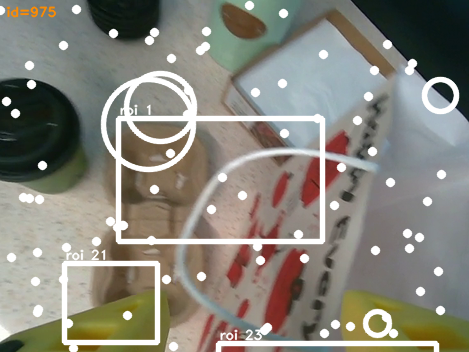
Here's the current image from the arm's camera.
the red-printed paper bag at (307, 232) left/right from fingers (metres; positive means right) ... 0.03
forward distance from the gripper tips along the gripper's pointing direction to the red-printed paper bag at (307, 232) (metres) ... 0.10
